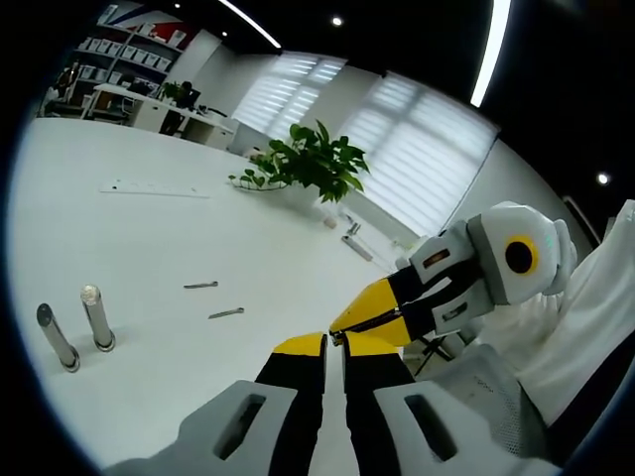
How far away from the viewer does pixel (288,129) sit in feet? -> 9.0 feet
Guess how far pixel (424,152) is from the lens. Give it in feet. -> 6.9 feet
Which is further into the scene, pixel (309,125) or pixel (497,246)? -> Pixel (309,125)
